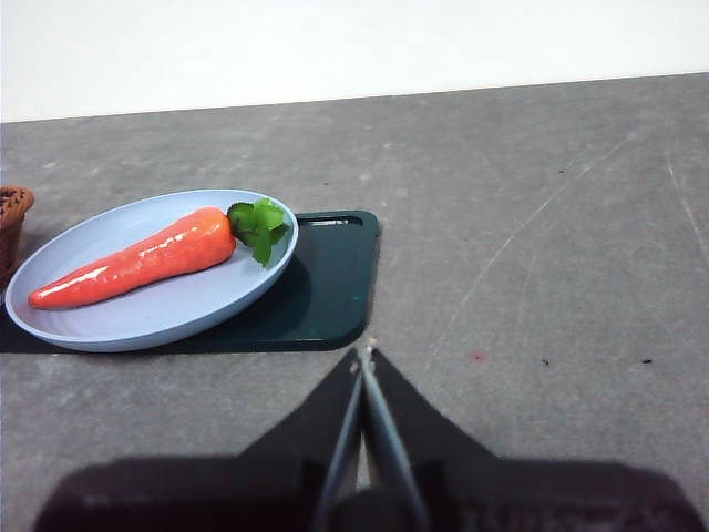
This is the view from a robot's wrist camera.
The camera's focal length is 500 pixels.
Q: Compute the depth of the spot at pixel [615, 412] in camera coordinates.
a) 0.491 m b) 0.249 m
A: b) 0.249 m
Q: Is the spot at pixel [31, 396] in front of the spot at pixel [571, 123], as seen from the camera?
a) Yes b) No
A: a) Yes
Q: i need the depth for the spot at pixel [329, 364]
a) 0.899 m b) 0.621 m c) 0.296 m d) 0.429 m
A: c) 0.296 m
